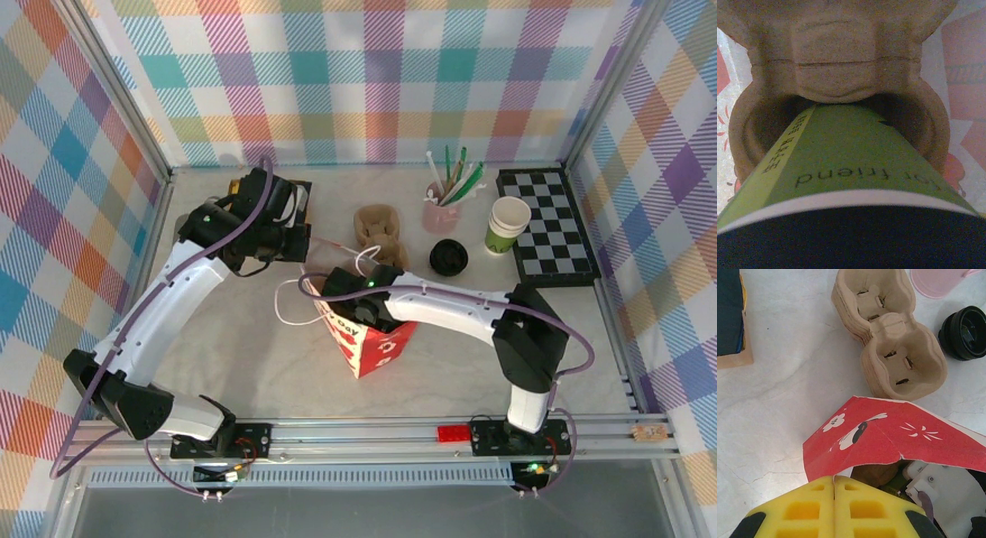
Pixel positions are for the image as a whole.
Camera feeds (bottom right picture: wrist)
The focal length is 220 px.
Robot self-check: advance 20 centimeters in gripper direction; still short of the loose black lid at x=966, y=332? Format: JSON
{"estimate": true}

How far is the loose black lid at x=966, y=332 displaced vertically from the end effector's aim, in the end effector frame, in cm? Format: JSON Count up as positive.
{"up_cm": 1.6}

is the loose black lid at x=966, y=332 left of the jaws
Format: JSON
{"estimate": false}

